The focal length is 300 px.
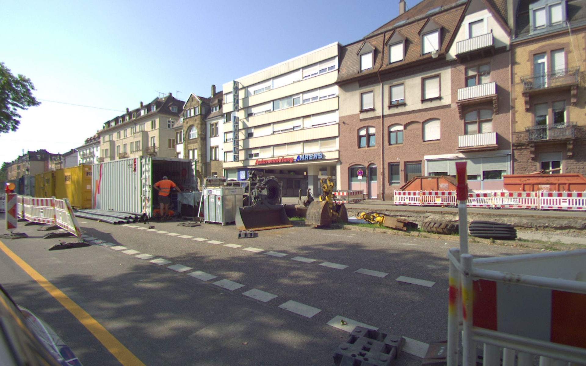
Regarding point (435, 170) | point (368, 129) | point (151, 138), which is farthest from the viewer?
point (151, 138)

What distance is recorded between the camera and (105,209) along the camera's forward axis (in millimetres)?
15242

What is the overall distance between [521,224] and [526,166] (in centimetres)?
1213

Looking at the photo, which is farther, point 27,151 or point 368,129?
point 368,129

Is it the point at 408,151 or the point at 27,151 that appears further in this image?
the point at 408,151

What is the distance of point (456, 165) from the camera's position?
2445 cm

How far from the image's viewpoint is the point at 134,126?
65.5 metres

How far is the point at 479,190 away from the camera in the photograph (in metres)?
21.4

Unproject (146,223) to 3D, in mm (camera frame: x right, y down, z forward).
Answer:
(-5365, 1508, 11489)

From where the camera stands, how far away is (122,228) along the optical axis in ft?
35.2

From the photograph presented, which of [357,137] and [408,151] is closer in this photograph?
[408,151]

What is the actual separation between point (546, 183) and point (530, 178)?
30.2 inches

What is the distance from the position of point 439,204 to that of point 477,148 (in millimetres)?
5987

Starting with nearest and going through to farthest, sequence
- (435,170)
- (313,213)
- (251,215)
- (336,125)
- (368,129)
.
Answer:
1. (251,215)
2. (313,213)
3. (435,170)
4. (368,129)
5. (336,125)

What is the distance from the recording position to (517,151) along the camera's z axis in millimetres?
21907

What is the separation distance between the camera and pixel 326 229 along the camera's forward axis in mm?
9084

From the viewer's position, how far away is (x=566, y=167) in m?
20.3

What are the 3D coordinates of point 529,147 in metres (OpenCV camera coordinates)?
(16.96, -2.37, 21.41)

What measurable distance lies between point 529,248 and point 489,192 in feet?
57.4

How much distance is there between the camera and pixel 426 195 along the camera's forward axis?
21.3 meters

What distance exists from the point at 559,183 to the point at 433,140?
32.5 ft

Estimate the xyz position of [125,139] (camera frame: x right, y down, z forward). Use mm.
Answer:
(-36510, -9248, 68144)

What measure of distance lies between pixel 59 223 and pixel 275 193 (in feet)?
24.2
